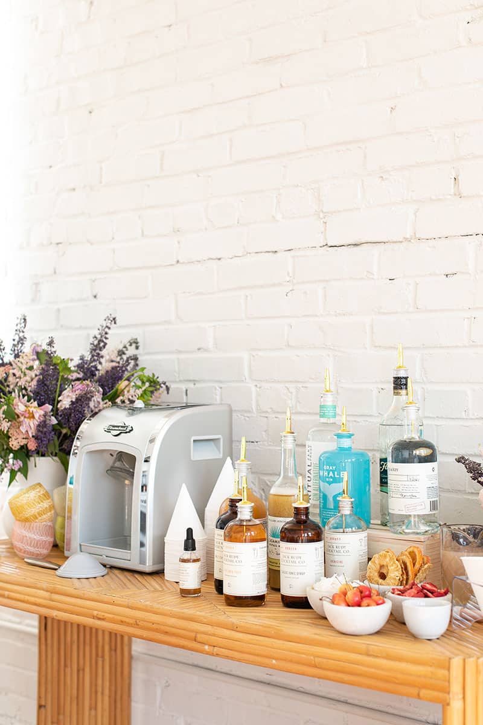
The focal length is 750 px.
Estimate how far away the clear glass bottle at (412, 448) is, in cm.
120.9
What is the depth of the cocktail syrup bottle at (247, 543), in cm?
116.7
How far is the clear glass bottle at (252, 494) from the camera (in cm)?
132.8
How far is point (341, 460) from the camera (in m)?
1.306
